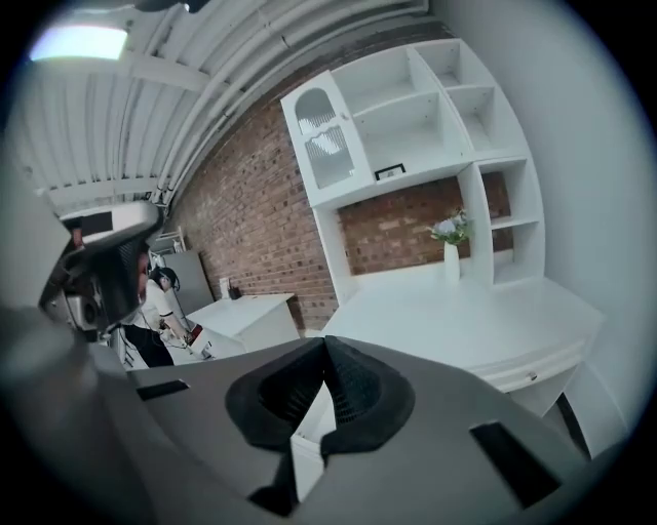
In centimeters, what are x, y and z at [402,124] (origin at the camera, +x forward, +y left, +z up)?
(58.9, -38.8, 67.2)

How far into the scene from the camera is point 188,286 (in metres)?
1.646

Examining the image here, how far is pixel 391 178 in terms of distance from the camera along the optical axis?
1.741 ft

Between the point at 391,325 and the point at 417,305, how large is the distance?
6.33 inches

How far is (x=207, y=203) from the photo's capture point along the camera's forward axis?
1587mm

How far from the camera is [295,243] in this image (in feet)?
3.829

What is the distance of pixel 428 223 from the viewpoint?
75.8 cm

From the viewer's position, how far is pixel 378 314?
2.038 ft

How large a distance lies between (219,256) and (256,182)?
42.59 inches

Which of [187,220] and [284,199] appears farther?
[187,220]

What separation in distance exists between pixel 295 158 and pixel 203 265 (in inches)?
79.92

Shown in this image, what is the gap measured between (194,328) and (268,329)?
3.661ft

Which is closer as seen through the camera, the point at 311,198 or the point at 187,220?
the point at 311,198

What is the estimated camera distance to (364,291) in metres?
0.854

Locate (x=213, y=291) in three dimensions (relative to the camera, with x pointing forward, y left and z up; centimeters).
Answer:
(200.0, 169.2, -51.3)

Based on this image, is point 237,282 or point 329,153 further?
point 237,282

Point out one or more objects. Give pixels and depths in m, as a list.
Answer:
- desk [462,318]: 0.410 m

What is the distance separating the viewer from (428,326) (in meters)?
0.448
